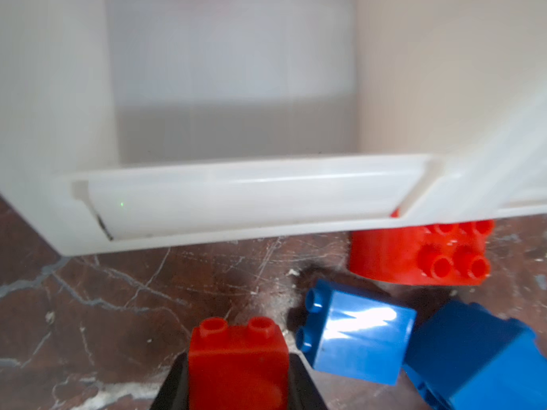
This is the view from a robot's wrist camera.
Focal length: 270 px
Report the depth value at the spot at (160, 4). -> Estimated at 10.0 cm.
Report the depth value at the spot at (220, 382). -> Estimated at 7.8 cm.
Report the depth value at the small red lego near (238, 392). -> Estimated at 7.9 cm.
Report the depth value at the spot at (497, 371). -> Estimated at 10.9 cm.
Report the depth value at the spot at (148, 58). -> Estimated at 10.0 cm.
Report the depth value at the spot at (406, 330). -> Estimated at 11.8 cm.
